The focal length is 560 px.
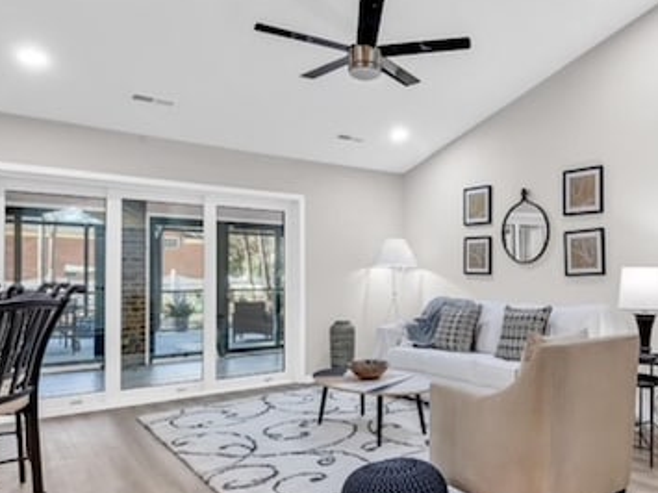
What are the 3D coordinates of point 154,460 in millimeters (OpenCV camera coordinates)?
(-1096, 1401, 3887)

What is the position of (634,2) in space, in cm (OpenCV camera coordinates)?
(240, -192, 413)

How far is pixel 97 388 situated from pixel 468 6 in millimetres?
4568

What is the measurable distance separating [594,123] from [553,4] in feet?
3.68

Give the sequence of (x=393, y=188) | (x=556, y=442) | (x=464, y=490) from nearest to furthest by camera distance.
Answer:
(x=556, y=442) → (x=464, y=490) → (x=393, y=188)

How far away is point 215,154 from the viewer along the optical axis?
236 inches

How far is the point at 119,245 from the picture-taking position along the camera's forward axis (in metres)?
5.60

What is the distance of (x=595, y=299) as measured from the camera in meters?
4.58

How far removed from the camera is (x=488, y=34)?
442 centimetres

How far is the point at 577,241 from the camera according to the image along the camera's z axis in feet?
15.6

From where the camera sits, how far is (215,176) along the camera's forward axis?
597cm

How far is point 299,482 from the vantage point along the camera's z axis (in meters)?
3.24

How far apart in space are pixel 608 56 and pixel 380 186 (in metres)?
3.08

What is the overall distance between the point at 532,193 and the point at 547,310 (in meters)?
1.27

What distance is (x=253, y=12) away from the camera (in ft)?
13.4

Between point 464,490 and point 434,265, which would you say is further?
point 434,265

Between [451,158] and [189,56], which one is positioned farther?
[451,158]

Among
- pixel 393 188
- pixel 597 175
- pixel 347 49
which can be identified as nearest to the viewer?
pixel 347 49

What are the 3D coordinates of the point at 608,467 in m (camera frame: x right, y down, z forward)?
(1.35, 1.07, 2.49)

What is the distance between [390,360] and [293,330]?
4.36 ft

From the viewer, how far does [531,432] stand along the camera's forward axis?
2.27 meters

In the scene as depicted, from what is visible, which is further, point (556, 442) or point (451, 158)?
point (451, 158)

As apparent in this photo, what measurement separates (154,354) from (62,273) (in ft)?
3.57
